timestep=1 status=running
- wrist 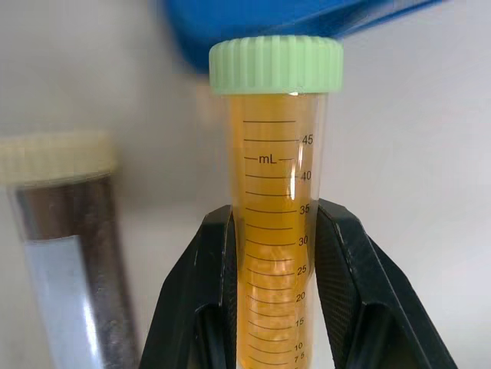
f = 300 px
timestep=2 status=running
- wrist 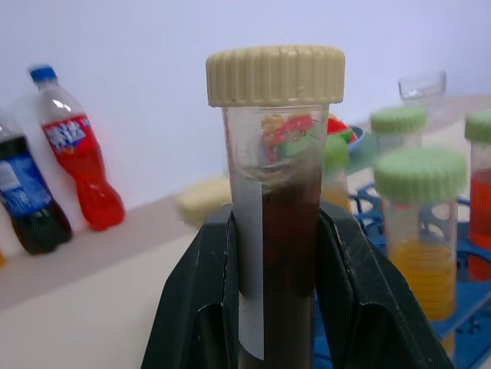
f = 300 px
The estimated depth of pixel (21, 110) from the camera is 45.1 centimetres.
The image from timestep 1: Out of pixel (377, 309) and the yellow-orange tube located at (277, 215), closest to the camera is pixel (377, 309).
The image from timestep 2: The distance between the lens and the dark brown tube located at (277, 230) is 7.5 centimetres.
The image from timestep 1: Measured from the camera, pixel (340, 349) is 6.7 centimetres away.
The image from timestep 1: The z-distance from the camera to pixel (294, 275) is 8.9 centimetres.
